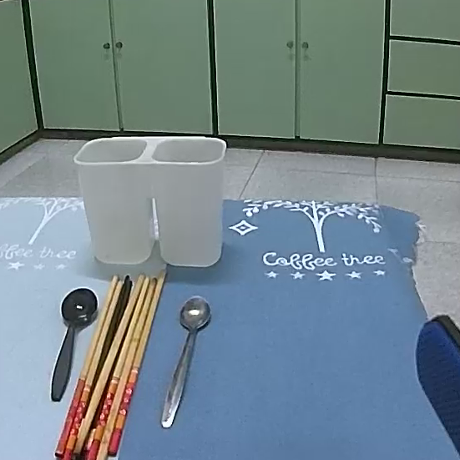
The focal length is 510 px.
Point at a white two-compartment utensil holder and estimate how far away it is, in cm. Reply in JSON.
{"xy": [128, 175], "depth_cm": 50.0}
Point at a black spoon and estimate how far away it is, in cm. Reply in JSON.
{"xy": [81, 304], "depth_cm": 47.2}
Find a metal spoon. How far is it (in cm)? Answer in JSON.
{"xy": [197, 311], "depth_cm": 46.1}
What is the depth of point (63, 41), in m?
2.319
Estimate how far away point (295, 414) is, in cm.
35.2
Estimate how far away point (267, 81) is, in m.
2.133
